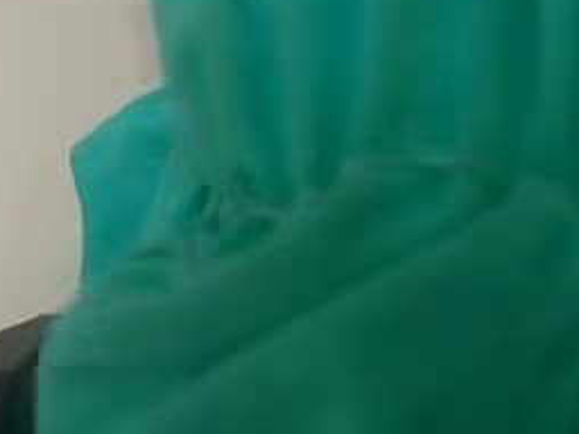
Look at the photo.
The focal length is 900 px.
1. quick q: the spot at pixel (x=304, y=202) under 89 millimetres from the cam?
Yep
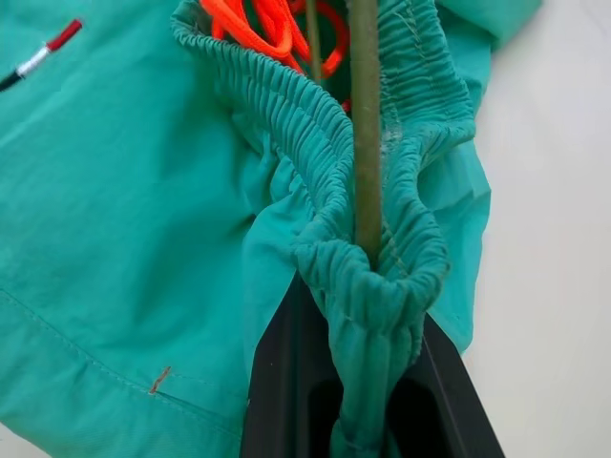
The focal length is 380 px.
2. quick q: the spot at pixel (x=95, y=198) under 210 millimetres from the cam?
Yep
